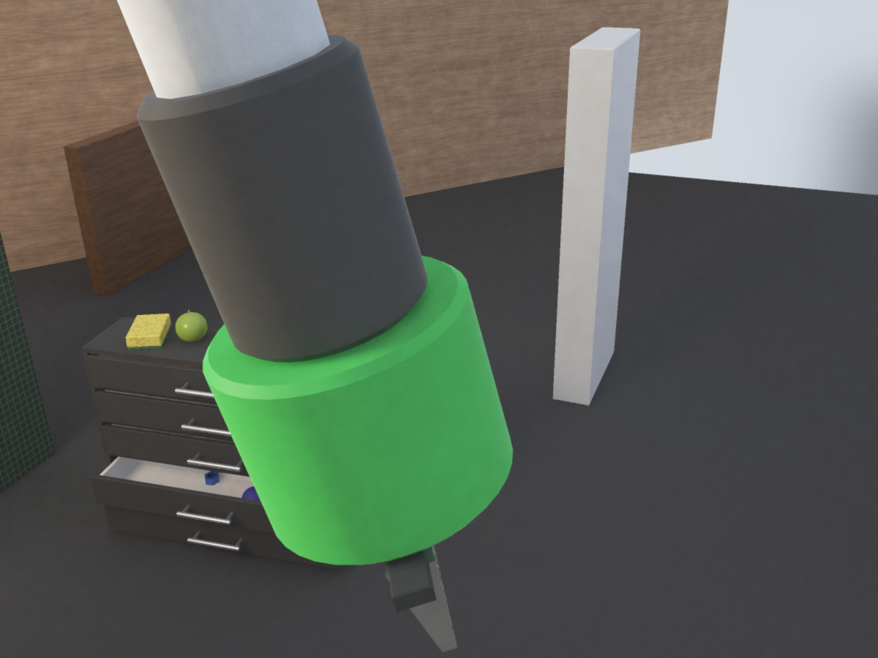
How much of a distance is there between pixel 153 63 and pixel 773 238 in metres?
3.878

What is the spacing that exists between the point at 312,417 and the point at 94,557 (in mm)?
2011

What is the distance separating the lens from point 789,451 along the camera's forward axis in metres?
2.362

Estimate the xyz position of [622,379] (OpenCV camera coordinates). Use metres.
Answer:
(0.562, 0.156, 2.718)

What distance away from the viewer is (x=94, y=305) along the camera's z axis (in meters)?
3.270

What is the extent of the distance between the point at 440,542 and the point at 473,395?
1865mm

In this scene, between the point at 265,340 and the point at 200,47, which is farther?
the point at 265,340

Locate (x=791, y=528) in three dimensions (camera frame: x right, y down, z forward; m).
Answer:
(0.827, 0.469, 2.079)

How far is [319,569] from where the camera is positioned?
1.980 metres

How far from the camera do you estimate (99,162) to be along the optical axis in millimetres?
3191

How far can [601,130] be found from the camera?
87.72 inches

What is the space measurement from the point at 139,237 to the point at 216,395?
341.1cm

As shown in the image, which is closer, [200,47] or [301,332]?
[200,47]

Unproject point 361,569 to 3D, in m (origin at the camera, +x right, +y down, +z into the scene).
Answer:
(-0.172, 0.538, 1.976)

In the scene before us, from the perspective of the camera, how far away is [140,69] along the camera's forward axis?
3.527 metres

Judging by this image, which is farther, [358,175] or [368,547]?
[368,547]

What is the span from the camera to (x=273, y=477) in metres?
0.247

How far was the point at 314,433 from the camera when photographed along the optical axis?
232 mm

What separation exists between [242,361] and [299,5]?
9.6 cm

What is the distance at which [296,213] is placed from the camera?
216 millimetres

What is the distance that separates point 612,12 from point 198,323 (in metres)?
3.403
